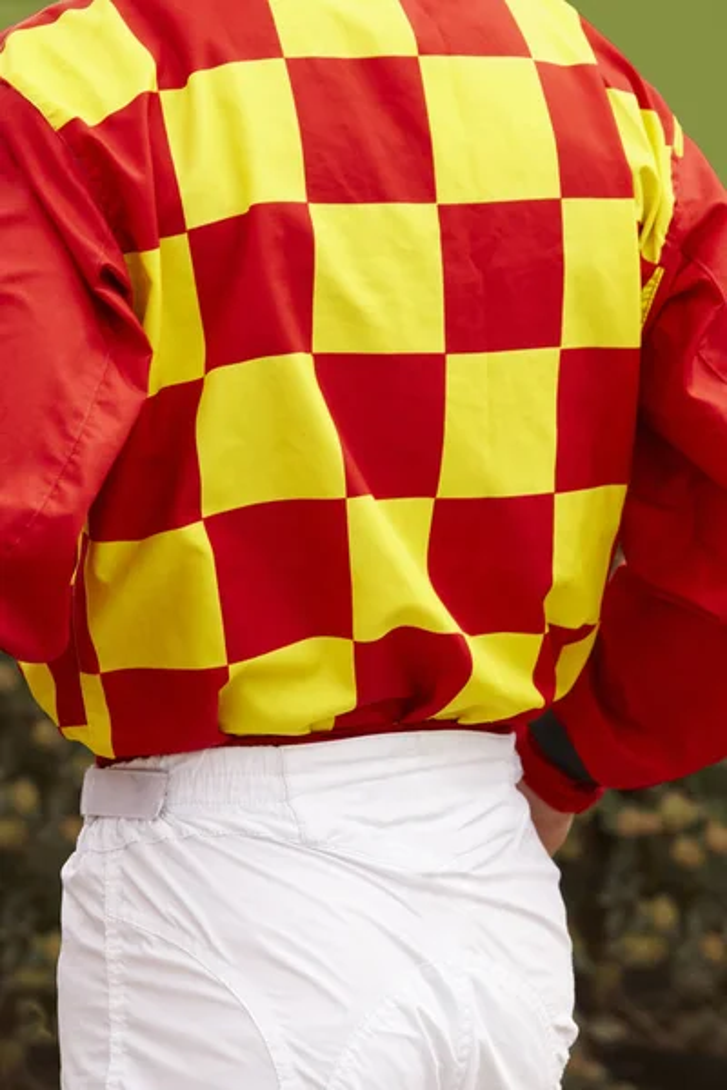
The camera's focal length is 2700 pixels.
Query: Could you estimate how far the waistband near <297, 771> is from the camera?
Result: Roughly 172.5 cm.
